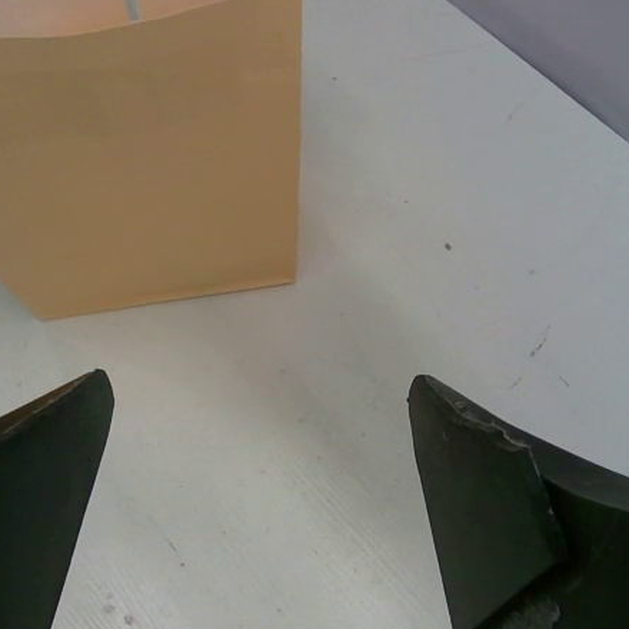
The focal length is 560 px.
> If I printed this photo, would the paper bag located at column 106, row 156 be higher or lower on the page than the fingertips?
higher
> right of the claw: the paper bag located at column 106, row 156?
nope
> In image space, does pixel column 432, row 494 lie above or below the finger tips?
below
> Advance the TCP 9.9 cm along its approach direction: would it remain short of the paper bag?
yep
